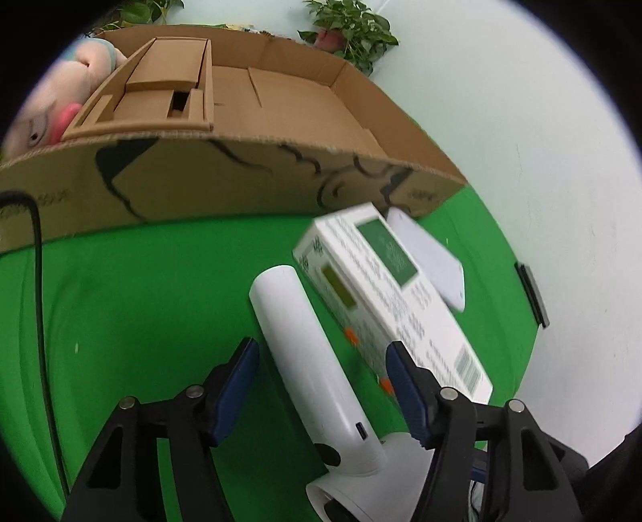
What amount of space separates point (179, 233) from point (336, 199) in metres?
0.12

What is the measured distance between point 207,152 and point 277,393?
0.13m

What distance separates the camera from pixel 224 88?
0.765ft

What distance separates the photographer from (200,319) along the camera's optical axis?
0.12 meters

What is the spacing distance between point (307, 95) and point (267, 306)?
0.36m

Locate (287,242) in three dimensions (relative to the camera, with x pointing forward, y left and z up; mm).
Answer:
(176, 26, 26)

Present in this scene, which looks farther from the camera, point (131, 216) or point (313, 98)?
point (313, 98)

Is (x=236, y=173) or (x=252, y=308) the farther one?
(x=252, y=308)

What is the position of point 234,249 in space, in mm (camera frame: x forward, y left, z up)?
(154, 59, 19)

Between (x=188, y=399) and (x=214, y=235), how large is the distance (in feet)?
0.37

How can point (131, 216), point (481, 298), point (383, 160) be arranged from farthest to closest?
point (481, 298), point (383, 160), point (131, 216)

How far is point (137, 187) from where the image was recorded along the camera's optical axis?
0.09 m

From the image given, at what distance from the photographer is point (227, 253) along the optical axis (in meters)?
0.15

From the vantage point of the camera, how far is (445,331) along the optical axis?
0.16 metres

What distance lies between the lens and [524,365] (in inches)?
10.66

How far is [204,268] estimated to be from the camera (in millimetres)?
139

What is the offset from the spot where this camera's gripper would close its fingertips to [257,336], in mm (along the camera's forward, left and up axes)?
(5, 38, 2)

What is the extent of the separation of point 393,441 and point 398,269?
0.11 metres

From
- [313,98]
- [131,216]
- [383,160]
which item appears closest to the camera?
[131,216]

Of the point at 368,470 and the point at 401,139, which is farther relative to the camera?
the point at 401,139

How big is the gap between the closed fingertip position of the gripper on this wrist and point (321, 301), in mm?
42

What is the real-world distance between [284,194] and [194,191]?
0.06 m

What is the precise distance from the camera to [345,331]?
0.527 ft

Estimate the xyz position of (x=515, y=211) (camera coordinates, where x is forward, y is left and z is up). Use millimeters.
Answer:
(490, -507, 178)

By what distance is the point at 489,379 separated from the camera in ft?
0.69

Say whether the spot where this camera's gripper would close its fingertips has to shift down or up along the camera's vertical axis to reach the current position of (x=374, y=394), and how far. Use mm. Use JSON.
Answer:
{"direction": "down", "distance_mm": 45}

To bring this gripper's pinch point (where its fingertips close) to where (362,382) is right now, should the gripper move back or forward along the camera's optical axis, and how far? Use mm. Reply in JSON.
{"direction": "forward", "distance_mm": 23}
